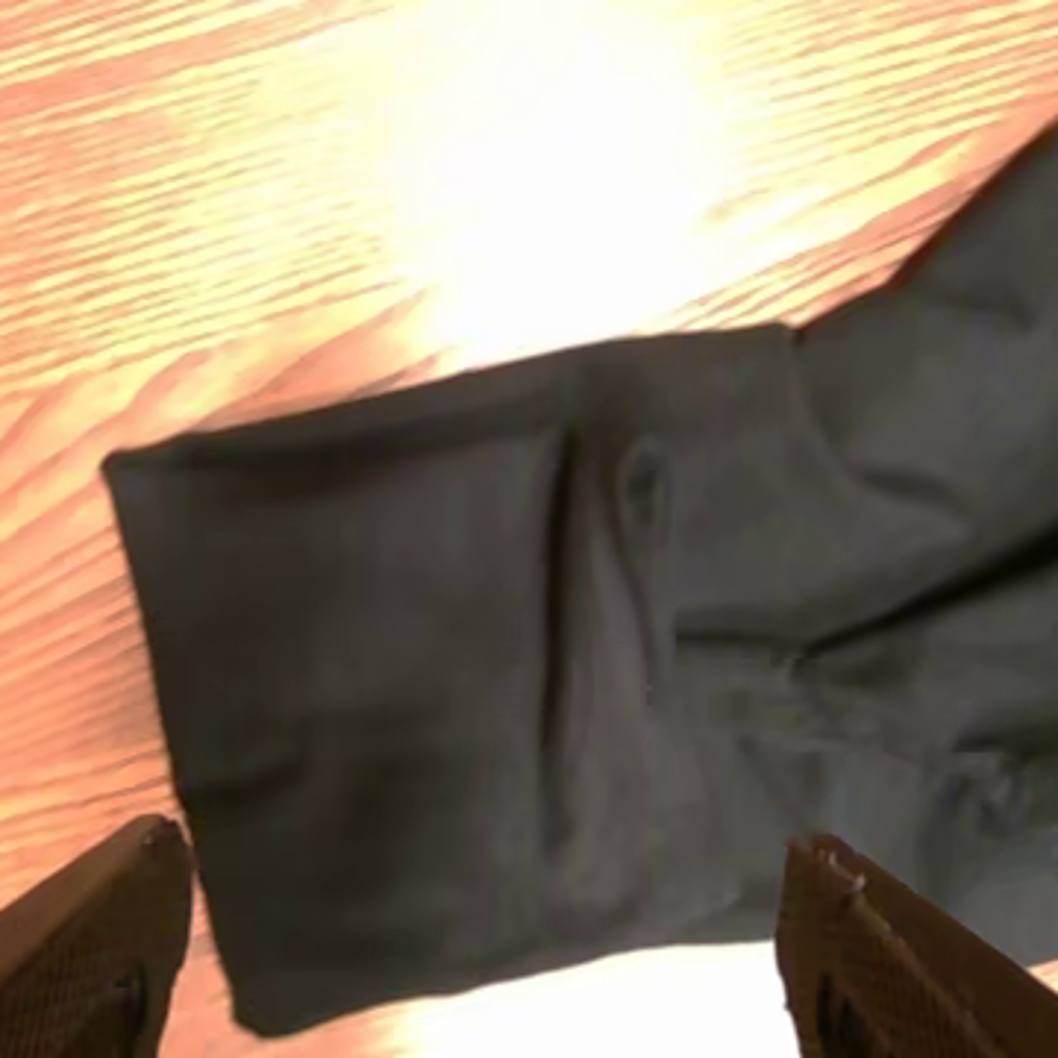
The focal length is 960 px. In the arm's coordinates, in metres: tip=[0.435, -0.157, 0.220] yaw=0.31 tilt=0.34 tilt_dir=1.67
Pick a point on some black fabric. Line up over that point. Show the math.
Black fabric: at (889, 574)
Where the gripper would land: (437, 549)
Error right in the picture ≈ 0.151 m
Error up in the picture ≈ -0.008 m
Picture right, in the arm's axes = (cos(yaw), sin(yaw)) = (cos(0.31), sin(0.31)) = (0.952, 0.305)
Picture up, in the arm's axes = (-sin(yaw), cos(yaw)) = (-0.305, 0.952)
Move = error right × picture right + error up × picture up = 0.151 × (0.952, 0.305) + (-0.008) × (-0.305, 0.952) = (0.146, 0.038) m
Target = tip + move = (0.435, -0.157) + (0.146, 0.038) = (0.581, -0.119) m
Distance to move = √(0.146² + 0.038²) = 0.151 m
Lined up before moving (within 0.02 m)? 0.151 ≥ 0.02, so no
